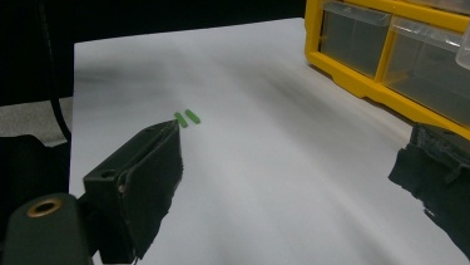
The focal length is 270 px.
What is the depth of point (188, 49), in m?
0.484
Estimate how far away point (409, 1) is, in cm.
27.8
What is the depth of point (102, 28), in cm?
99.3
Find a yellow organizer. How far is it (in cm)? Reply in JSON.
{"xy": [401, 40], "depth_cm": 29.5}
